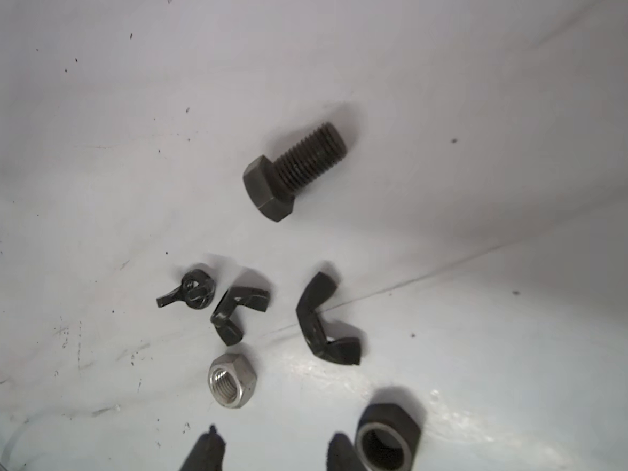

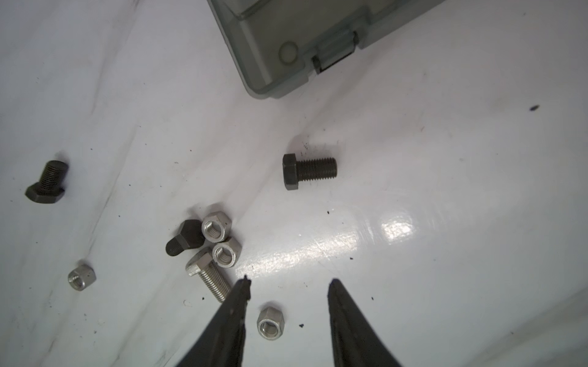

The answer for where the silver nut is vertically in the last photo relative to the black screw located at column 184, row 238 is down.
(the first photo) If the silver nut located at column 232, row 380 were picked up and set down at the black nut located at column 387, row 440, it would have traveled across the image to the right.
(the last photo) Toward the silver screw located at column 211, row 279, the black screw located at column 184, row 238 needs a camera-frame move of 1.8 centimeters right, 4.1 centimeters down and 1.4 centimeters forward.
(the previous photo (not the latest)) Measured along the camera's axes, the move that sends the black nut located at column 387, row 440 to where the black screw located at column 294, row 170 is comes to 3.7 centimeters left, 10.0 centimeters up and 0.3 centimeters back.
